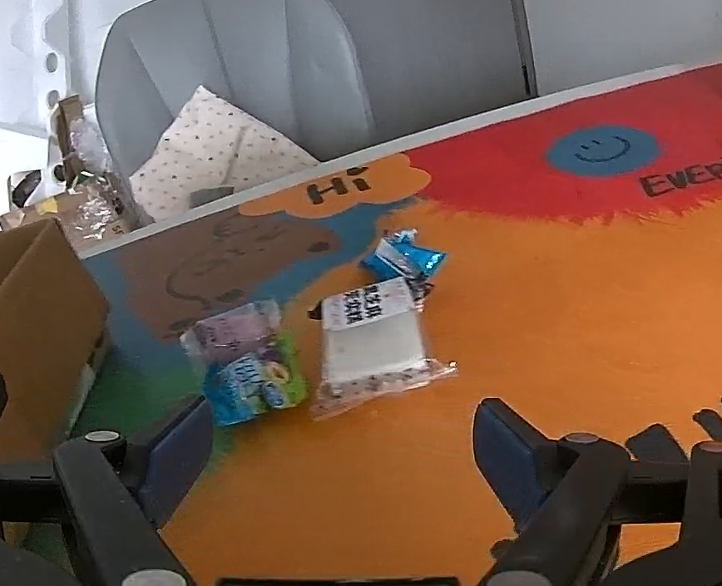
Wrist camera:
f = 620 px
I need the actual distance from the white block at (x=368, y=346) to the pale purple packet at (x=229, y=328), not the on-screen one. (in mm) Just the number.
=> 86
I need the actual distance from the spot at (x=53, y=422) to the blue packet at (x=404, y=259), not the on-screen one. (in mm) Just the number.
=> 224
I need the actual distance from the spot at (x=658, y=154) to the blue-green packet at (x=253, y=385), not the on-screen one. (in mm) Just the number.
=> 354
